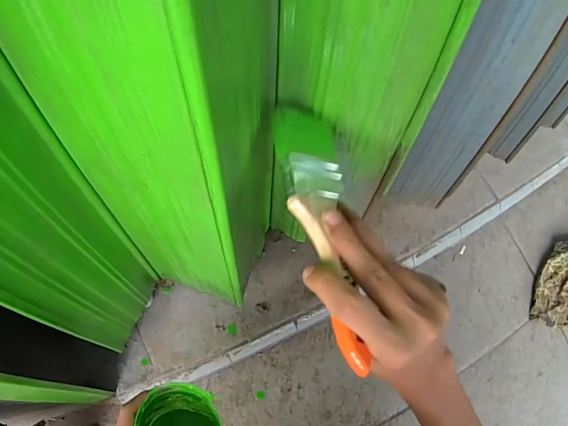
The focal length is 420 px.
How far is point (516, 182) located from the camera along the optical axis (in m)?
0.655

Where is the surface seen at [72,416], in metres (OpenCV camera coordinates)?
(-0.294, 0.293, 0.490)

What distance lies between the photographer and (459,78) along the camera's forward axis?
14.66 inches

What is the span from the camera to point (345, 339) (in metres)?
0.229

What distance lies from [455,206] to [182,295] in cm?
43.8

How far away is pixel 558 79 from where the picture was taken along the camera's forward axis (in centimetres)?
44.8

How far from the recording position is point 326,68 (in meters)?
0.278

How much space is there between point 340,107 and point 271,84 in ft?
0.178

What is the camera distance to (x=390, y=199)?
623mm

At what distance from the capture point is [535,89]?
1.552 ft

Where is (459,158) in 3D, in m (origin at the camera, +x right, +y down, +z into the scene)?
(0.226, -0.068, 0.502)

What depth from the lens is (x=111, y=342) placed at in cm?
43.7

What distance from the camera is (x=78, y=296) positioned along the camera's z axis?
0.331 m

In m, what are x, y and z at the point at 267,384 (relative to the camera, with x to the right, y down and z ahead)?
(-0.019, 0.233, 0.537)
